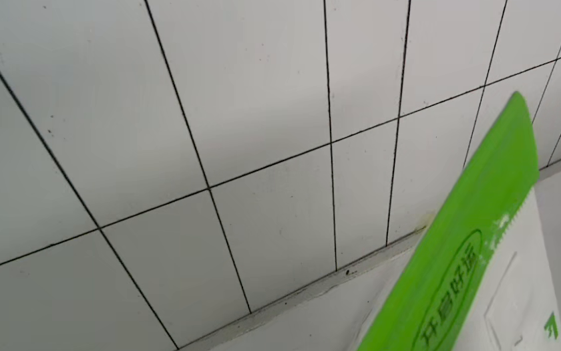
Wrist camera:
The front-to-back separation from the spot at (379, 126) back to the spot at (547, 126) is nine centimetres.
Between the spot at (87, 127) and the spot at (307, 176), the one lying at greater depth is the spot at (307, 176).
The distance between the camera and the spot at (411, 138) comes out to thirty-one centimetres.
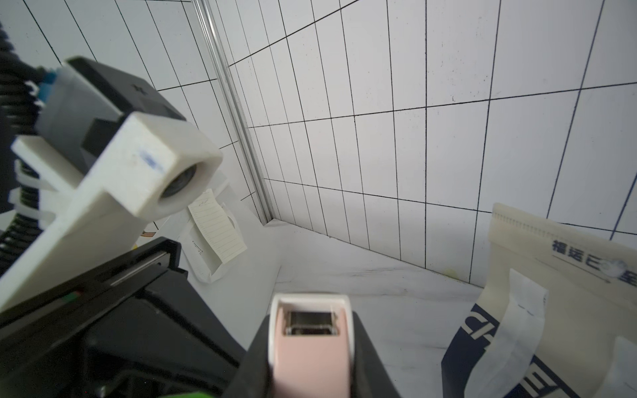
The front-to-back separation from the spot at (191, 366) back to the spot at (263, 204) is sixty-nine centimetres.
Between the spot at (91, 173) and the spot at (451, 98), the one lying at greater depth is the spot at (451, 98).
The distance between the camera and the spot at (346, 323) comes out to seven centimetres.
